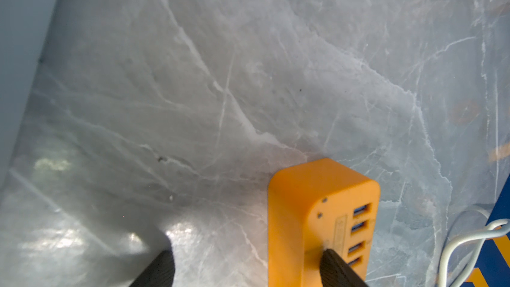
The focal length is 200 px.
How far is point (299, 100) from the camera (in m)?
0.106
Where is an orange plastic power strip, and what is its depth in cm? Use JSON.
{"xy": [324, 199], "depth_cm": 8.7}
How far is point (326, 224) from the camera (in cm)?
9.1
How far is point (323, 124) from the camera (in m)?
0.117
